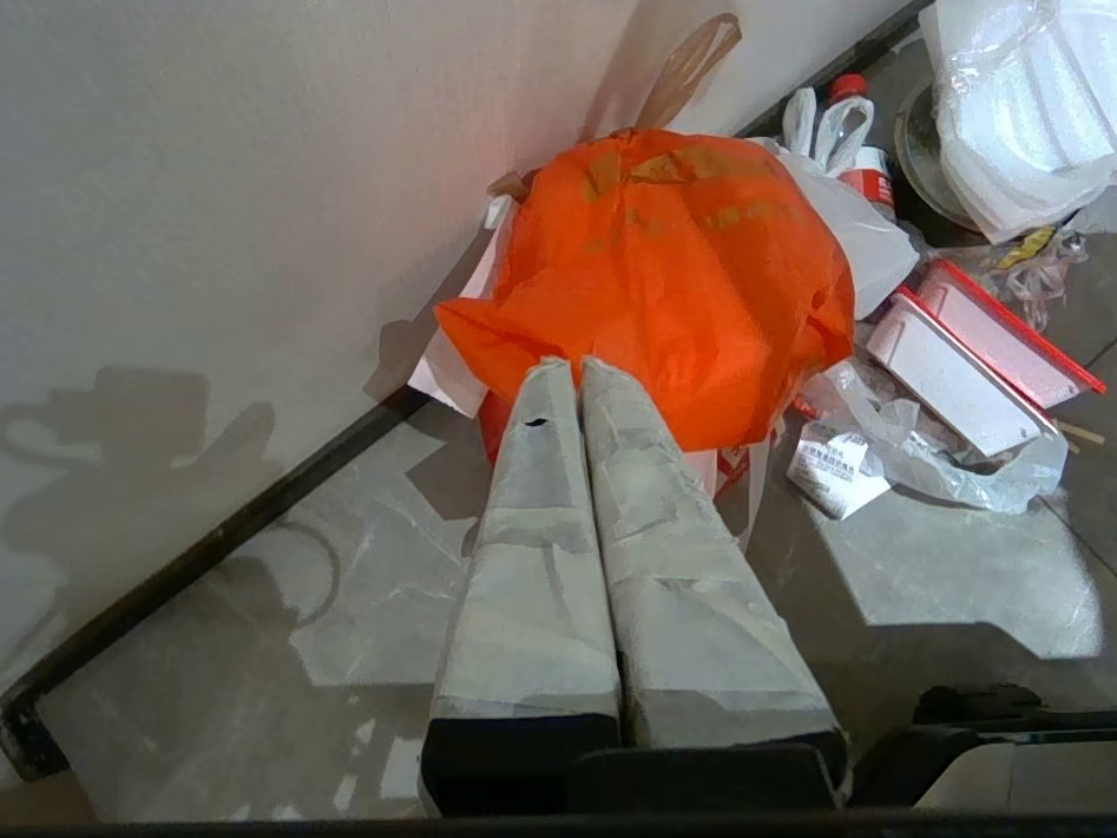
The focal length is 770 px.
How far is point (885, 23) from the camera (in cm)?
76.6
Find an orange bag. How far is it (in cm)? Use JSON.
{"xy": [672, 263], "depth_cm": 41.7}
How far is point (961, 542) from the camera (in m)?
0.682
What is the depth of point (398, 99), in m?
0.358
